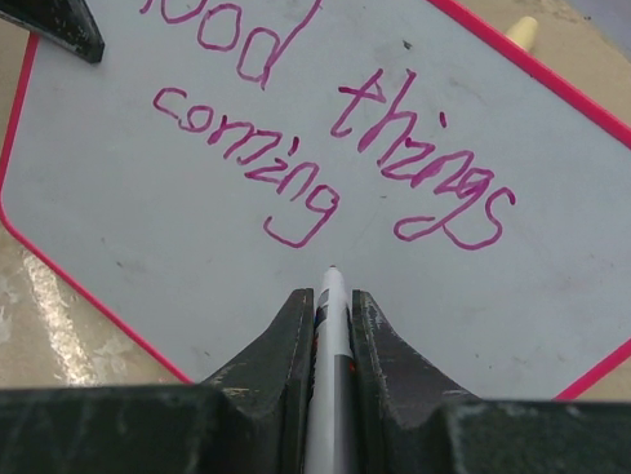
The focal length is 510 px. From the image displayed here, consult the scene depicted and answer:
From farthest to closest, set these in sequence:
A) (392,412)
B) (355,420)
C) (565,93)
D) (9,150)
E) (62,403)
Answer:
(9,150), (565,93), (355,420), (392,412), (62,403)

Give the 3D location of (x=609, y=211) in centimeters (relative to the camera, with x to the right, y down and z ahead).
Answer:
(11.4, -1.0, 19.0)

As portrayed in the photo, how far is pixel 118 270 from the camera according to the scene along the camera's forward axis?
327 millimetres

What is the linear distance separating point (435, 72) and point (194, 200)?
14.6 centimetres

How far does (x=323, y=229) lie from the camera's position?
0.831 feet

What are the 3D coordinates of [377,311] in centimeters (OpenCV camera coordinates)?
(1.6, 1.9, 12.7)

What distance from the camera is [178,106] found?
0.873 feet

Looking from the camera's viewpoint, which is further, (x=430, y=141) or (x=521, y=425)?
(x=430, y=141)

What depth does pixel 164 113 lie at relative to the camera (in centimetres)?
27.2

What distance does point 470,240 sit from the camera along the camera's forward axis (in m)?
0.22

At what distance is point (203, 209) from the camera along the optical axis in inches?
11.07

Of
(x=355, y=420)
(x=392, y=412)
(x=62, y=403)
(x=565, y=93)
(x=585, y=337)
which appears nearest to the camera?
(x=62, y=403)

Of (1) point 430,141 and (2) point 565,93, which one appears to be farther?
(1) point 430,141

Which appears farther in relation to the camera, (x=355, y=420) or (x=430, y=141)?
(x=430, y=141)

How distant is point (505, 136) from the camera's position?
20.1 cm

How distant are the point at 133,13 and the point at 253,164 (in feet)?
0.32

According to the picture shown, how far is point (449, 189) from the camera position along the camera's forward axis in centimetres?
21.8

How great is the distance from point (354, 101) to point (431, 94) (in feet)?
0.11

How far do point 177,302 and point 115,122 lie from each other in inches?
4.37

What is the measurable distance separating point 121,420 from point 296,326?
7.8cm

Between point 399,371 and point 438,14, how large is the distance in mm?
159

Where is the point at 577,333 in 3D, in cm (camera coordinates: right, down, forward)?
(11.2, 4.1, 21.0)

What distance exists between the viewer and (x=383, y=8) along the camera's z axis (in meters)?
0.21
